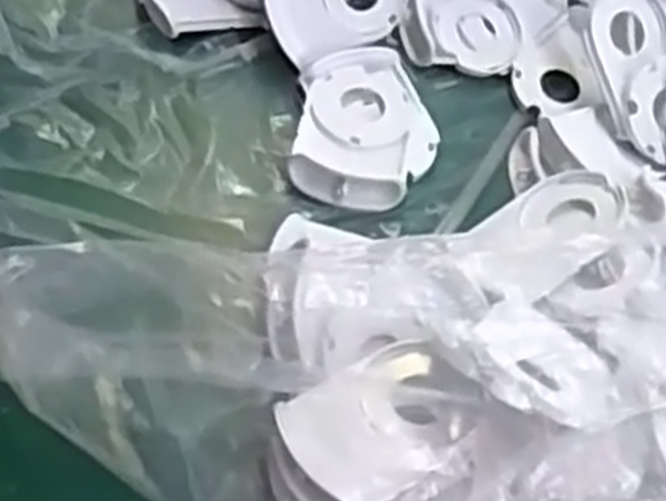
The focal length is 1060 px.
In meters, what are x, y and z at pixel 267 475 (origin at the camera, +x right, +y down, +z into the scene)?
(-0.026, 0.088, 0.422)

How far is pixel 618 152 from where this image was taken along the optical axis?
1.830 ft

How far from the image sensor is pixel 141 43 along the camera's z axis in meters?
0.568

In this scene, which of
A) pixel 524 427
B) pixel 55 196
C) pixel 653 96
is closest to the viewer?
pixel 524 427

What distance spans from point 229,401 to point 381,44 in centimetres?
23.7

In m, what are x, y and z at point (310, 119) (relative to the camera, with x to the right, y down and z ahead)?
(-0.012, -0.067, 0.544)

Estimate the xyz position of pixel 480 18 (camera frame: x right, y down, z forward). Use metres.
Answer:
(0.084, -0.133, 0.603)

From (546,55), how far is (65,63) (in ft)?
0.872

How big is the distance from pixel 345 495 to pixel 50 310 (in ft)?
0.449

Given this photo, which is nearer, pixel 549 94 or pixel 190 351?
pixel 190 351

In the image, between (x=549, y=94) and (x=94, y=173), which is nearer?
(x=94, y=173)

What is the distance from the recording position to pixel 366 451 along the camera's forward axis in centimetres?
40.4

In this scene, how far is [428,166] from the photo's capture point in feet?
1.801

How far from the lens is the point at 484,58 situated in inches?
23.51

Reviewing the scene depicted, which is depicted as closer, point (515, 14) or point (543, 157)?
point (543, 157)

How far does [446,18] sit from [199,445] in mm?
295

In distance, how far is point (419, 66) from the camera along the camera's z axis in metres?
0.593

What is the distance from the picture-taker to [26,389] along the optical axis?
1.455ft

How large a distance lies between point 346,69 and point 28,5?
7.06 inches

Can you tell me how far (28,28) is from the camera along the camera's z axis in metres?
0.564

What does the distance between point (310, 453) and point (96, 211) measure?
16.8 cm

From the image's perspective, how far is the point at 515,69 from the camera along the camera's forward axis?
0.594m

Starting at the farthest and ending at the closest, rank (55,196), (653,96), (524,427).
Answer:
(653,96) → (55,196) → (524,427)
